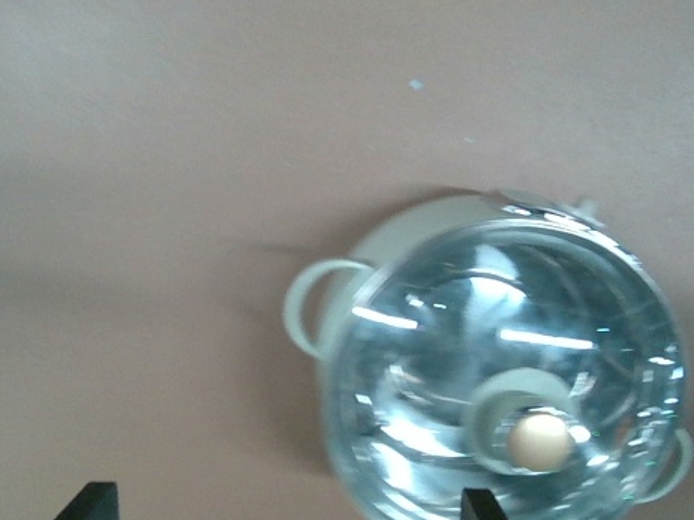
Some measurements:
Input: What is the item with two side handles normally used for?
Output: Cooking food
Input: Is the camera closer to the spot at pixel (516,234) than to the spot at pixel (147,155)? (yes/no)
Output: yes
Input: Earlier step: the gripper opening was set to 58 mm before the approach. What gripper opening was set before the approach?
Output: 58 mm
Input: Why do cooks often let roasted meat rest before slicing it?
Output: Resting helps the meat keep more of its juices when it is cut.
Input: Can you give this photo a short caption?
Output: Lidded cooking pot seen from above
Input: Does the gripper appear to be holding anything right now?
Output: No, the gripper's jaws look open with nothing held between them.
